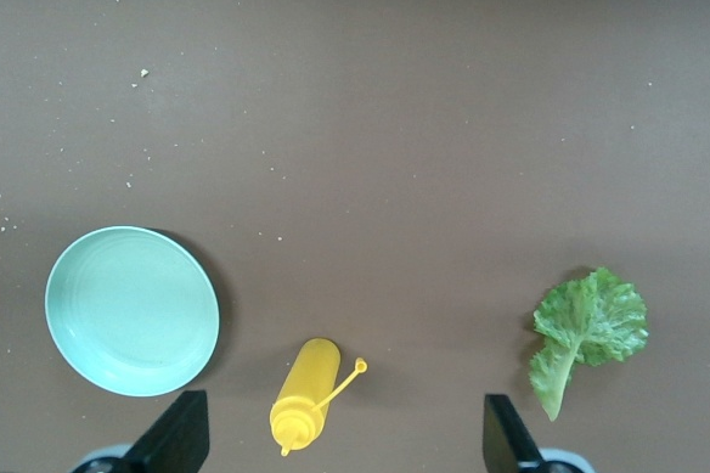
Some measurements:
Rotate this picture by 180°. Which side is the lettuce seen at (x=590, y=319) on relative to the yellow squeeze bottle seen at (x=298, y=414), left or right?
left
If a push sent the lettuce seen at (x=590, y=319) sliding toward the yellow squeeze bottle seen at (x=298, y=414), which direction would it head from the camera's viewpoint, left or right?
left
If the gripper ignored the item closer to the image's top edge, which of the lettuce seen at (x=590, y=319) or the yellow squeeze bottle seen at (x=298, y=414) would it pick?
the yellow squeeze bottle
